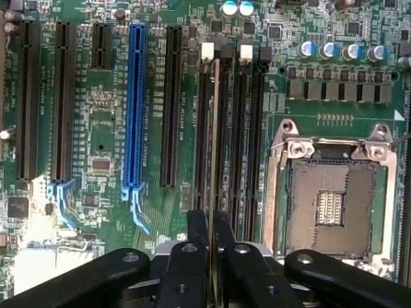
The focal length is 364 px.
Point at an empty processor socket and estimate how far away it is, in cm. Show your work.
Pixel: (332, 198)
Edges: (265, 192), (394, 200)
Apparent size = √((394 − 265)² + (200 − 192)²) = 129 px
True size ≈ 7.7 cm
Distance = focal length × true size / apparent size = 364 × 7.7 / 129 = 21.7 cm
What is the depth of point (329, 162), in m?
0.209
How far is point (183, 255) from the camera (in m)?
0.105
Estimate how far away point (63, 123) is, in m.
0.200
